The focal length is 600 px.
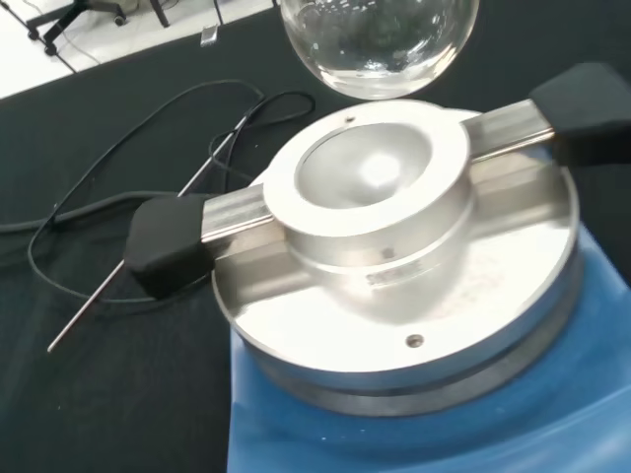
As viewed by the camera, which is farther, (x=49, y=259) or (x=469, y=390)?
(x=49, y=259)

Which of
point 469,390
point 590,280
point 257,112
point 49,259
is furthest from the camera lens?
point 257,112

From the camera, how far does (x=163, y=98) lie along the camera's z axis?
58.2cm

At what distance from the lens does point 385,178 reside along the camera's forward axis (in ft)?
0.74

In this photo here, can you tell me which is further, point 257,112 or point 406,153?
point 257,112

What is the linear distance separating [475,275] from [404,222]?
32 millimetres

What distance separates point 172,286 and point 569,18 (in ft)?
1.33

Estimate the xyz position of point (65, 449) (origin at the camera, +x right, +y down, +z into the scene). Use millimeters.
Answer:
(-131, 110, 315)

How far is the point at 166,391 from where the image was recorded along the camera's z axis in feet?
1.06

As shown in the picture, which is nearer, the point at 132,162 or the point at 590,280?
the point at 590,280

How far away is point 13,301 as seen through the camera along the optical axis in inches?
16.45

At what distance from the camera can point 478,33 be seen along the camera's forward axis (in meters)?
0.51

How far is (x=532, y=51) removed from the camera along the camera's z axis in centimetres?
46.1

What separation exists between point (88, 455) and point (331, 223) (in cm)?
19.9

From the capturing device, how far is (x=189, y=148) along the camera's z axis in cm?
50.0

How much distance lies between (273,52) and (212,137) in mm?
134

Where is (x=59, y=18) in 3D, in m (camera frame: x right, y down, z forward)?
(-1.218, -1.036, 2.864)

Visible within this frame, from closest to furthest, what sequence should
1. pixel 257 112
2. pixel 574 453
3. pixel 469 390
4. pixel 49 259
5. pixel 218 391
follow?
pixel 574 453
pixel 469 390
pixel 218 391
pixel 49 259
pixel 257 112

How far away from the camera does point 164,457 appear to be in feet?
0.97

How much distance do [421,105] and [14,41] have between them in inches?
123.43

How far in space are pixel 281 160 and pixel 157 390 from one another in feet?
0.53

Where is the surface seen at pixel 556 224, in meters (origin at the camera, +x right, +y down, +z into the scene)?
(0.082, -0.005, 0.209)

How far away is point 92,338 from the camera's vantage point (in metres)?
0.37
